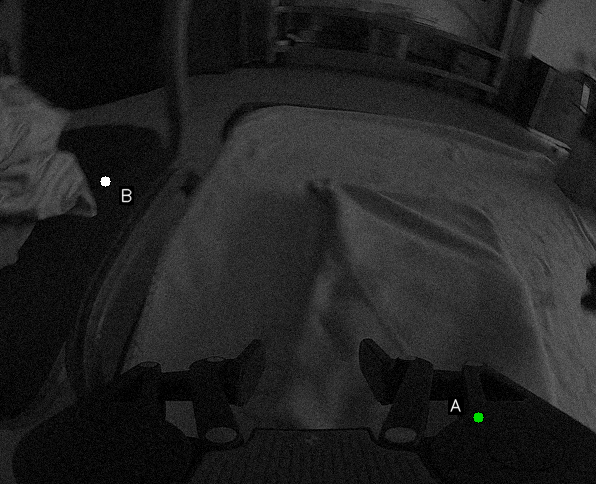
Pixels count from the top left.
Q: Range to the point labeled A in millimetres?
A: approximately 55 millimetres
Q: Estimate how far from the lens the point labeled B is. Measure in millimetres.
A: approximately 244 millimetres
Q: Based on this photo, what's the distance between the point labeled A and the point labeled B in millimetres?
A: approximately 311 millimetres
